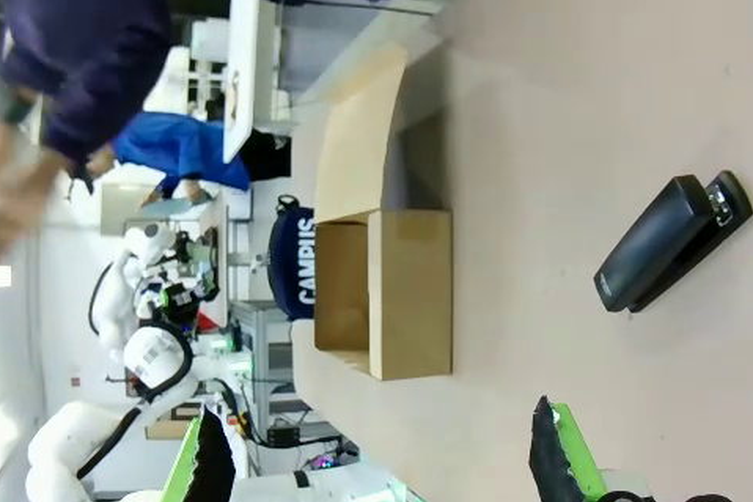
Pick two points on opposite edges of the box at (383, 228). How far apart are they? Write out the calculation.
Real span ≈ 37.1 cm
Endpoints: (383, 49), (383, 380)
Apparent span = 380 − 49 = 331 px
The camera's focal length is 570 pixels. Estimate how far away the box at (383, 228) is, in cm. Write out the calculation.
Depth = focal length × real span ÷ apparent span = 570 × 37.1 ÷ 331 = 63.9 cm
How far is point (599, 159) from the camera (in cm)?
41.1
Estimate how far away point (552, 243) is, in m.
0.47
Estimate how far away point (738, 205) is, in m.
0.29
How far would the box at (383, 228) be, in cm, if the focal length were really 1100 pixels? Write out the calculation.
Depth = focal length × real span ÷ apparent span = 1100 × 37.1 ÷ 331 = 123.3 cm
